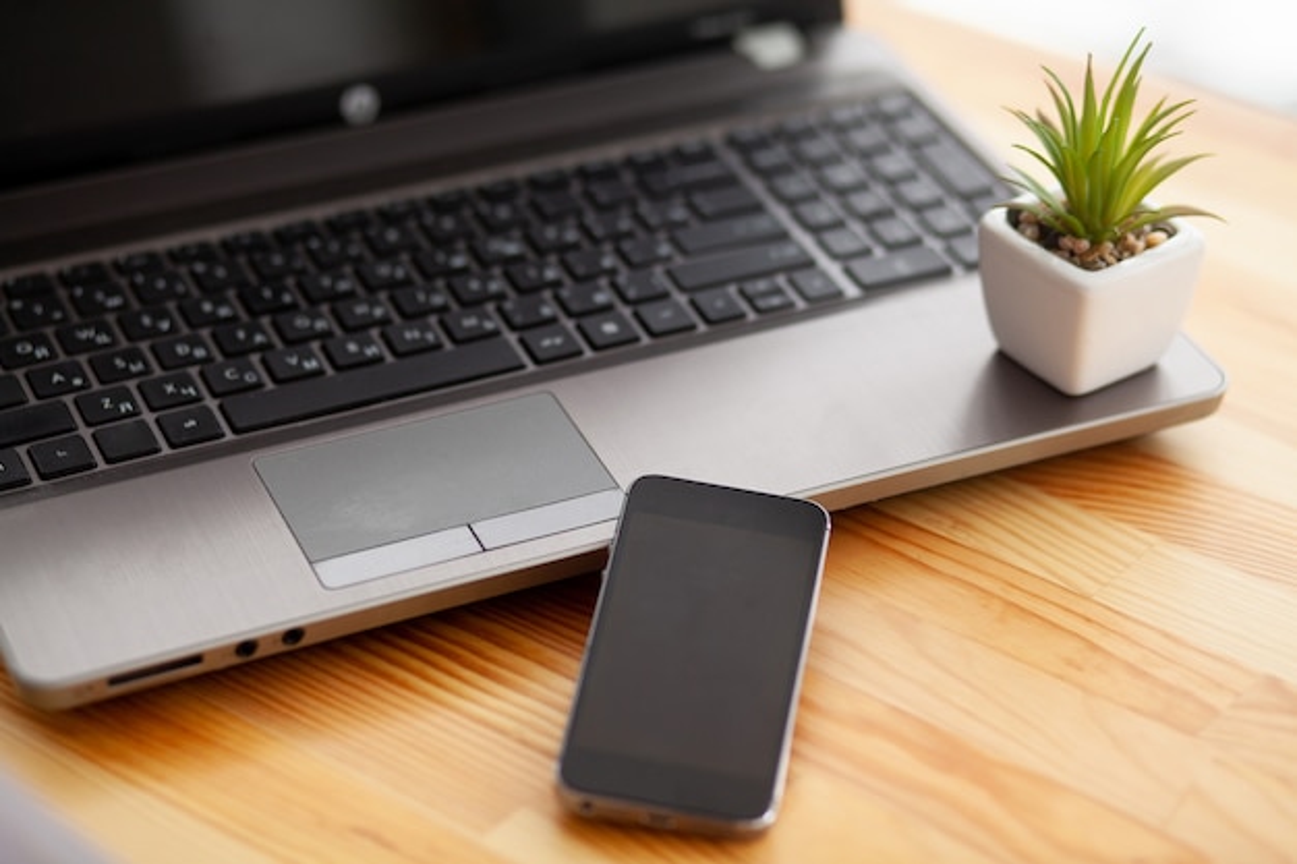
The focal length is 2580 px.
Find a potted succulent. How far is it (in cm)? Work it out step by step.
Location: (1090, 239)
Edges: (1070, 392), (1140, 32)
Apparent size = sqrt((1140 - 1070)^2 + (392 - 32)^2) = 367 px
Actual size ≈ 12.0 cm
Depth = focal length * actual size / apparent size = 2580 * 12.0 / 367 = 84.4 cm
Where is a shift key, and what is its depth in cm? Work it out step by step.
Location: (740, 266)
Edges: (674, 278), (804, 251)
Apparent size = sqrt((804 - 674)^2 + (278 - 251)^2) = 133 px
Actual size ≈ 4.7 cm
Depth = focal length * actual size / apparent size = 2580 * 4.7 / 133 = 91.2 cm
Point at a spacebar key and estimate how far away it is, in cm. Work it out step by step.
Location: (369, 386)
Edges: (226, 417), (516, 353)
Apparent size = sqrt((516 - 226)^2 + (417 - 353)^2) = 297 px
Actual size ≈ 9.8 cm
Depth = focal length * actual size / apparent size = 2580 * 9.8 / 297 = 85.1 cm
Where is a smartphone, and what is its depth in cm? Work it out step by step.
Location: (695, 659)
Edges: (653, 825), (740, 490)
Apparent size = sqrt((740 - 653)^2 + (825 - 490)^2) = 346 px
Actual size ≈ 10.2 cm
Depth = focal length * actual size / apparent size = 2580 * 10.2 / 346 = 76.1 cm
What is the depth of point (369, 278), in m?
0.893
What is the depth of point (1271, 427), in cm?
89.3
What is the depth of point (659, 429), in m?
0.842
